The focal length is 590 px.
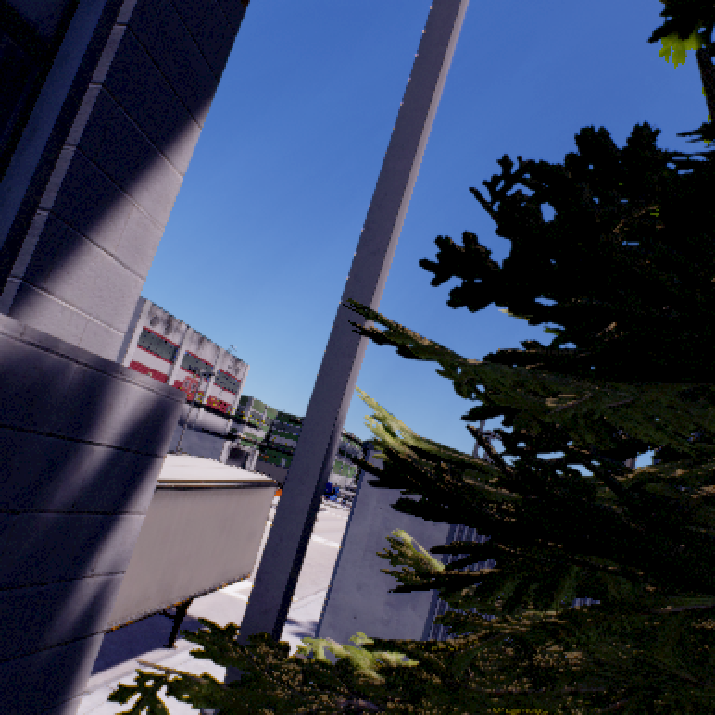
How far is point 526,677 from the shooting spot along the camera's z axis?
257 centimetres

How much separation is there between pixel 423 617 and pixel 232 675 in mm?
2720

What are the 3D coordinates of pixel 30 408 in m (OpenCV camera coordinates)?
(-0.84, 0.13, 1.51)

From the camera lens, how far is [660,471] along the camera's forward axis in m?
3.08

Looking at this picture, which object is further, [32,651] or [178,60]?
[178,60]

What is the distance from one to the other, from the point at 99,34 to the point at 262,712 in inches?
91.9

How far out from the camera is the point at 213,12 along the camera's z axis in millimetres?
2195

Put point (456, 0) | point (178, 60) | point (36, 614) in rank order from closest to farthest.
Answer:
point (36, 614), point (178, 60), point (456, 0)

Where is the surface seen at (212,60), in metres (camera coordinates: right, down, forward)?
(-0.54, -1.11, 2.25)

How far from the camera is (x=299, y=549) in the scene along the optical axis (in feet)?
9.98

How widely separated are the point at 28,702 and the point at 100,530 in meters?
0.52

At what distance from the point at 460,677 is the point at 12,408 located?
87.4 inches

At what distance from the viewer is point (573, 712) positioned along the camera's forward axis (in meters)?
1.47

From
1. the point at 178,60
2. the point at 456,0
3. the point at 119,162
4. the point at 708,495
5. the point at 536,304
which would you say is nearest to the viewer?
the point at 119,162

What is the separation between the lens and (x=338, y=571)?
550 centimetres

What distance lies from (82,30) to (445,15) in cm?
261

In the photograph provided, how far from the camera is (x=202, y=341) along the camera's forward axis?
65012mm

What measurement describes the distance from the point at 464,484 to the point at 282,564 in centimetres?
190

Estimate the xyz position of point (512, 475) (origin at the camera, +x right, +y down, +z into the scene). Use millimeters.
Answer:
(329, 252, 1253)

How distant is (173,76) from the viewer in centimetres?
206

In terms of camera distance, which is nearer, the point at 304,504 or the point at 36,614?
the point at 36,614

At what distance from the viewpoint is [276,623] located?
296cm

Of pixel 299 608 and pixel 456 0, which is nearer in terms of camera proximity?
pixel 456 0
